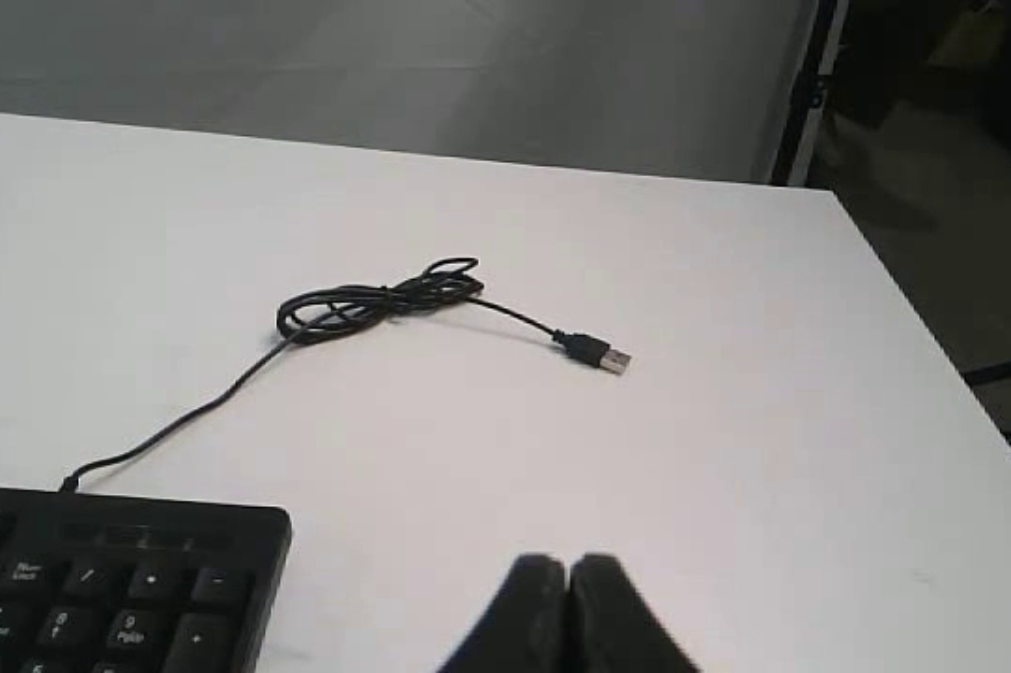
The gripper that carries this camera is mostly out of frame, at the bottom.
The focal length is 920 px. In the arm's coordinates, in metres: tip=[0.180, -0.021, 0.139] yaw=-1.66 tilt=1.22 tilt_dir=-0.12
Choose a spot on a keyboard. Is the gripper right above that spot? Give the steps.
Keyboard: at (88, 655)
Where the gripper would land: below the image
Offset right in the image ≈ -0.117 m
Offset up in the image ≈ 0.086 m
Image right, in the arm's axes = (cos(yaw), sin(yaw)) = (cos(-1.66), sin(-1.66)) = (-0.089, -0.996)
Image up, in the arm's axes = (-sin(yaw), cos(yaw)) = (0.996, -0.089)
Move = offset right × image right + offset up × image up = -0.117 × (-0.089, -0.996) + 0.086 × (0.996, -0.089) = (0.096, 0.109) m
Goal = tip + move = (0.180, -0.021) + (0.096, 0.109) = (0.276, 0.088) m
Length of the move = √(0.096² + 0.109²) = 0.145 m
Lined up (within 0.02 m)? 0.145 ≥ 0.02, so no
